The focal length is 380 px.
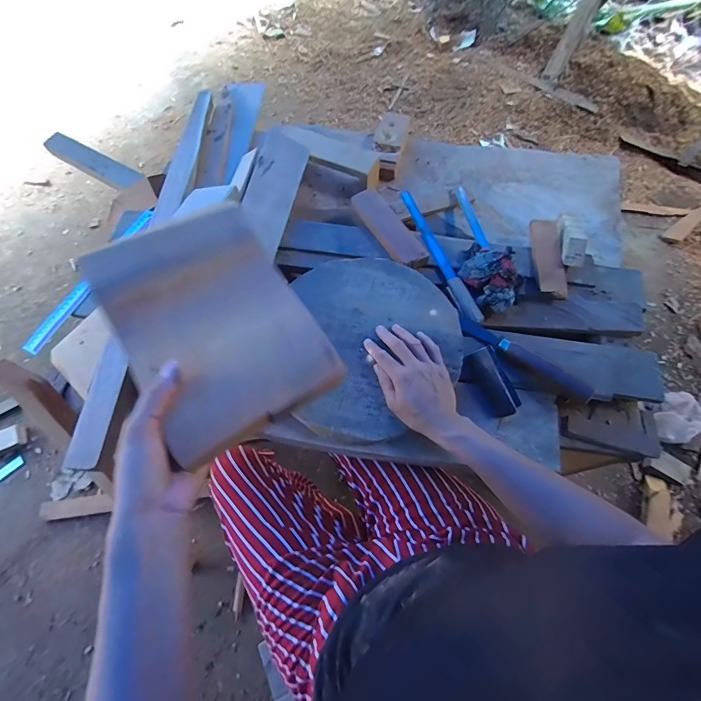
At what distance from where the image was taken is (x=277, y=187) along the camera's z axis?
669 mm

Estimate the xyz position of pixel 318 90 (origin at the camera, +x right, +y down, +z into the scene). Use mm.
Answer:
(-168, -1372, 1960)

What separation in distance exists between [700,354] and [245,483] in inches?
62.74

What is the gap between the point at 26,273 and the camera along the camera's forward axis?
151.4 centimetres

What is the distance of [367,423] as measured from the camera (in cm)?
51.2

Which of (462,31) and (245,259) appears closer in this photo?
(245,259)

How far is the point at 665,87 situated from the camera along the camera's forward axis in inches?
74.41

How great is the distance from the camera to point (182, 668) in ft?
0.85

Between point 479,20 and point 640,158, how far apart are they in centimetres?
119.1

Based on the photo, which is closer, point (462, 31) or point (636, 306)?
point (636, 306)

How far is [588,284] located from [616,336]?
98 mm

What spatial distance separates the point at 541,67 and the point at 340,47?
1.09 m

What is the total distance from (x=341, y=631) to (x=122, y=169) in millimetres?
941

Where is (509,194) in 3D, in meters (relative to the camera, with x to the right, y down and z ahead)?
(0.338, -0.331, 0.795)

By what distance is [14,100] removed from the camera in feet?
6.19

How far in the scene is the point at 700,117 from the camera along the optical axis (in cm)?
181.5

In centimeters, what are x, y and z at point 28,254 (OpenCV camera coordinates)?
(-134.4, -39.8, 155.4)

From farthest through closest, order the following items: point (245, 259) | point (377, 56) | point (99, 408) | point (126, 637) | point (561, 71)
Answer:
point (377, 56)
point (561, 71)
point (99, 408)
point (245, 259)
point (126, 637)

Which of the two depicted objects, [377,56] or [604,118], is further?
[377,56]

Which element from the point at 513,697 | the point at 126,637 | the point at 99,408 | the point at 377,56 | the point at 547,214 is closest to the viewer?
the point at 513,697

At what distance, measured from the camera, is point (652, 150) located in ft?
5.66

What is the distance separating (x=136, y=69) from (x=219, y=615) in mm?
2593

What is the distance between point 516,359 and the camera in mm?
557
